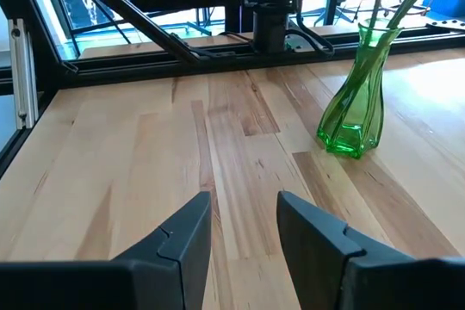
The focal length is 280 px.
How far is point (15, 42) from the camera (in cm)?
37.6
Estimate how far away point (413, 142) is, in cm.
31.2
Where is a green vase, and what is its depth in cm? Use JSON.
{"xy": [350, 123], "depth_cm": 28.2}
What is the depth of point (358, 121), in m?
0.279
